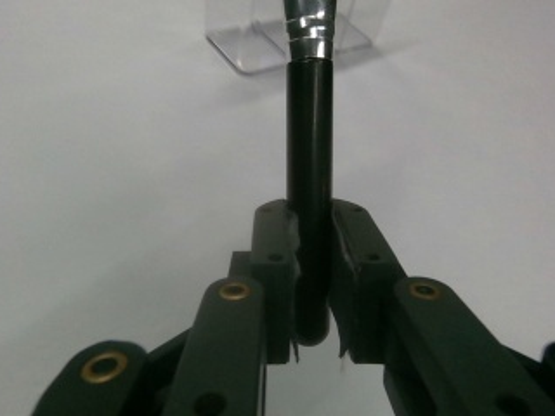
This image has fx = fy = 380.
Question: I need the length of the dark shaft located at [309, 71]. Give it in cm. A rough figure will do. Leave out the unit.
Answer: 6

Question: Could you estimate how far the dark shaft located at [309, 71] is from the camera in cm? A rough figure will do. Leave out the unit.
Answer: 8

